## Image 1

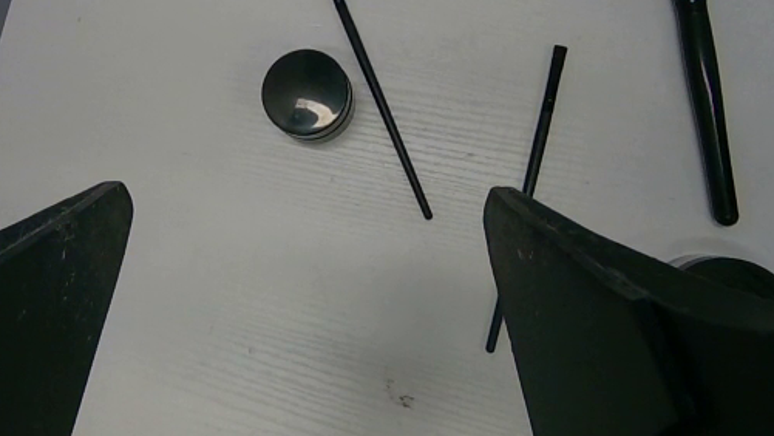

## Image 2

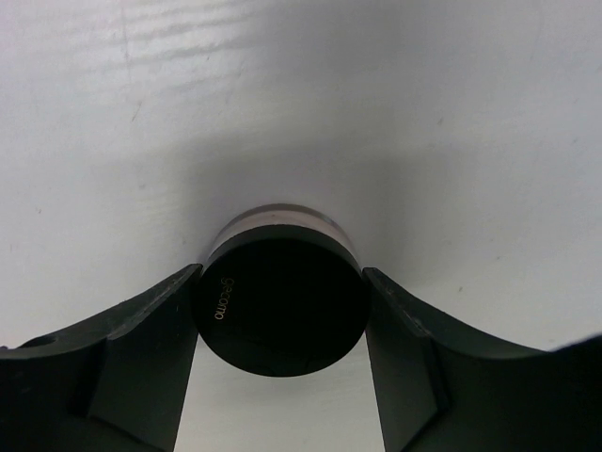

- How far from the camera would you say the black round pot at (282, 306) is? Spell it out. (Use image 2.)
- thirteen centimetres
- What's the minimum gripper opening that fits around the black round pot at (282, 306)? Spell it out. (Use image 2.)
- six centimetres
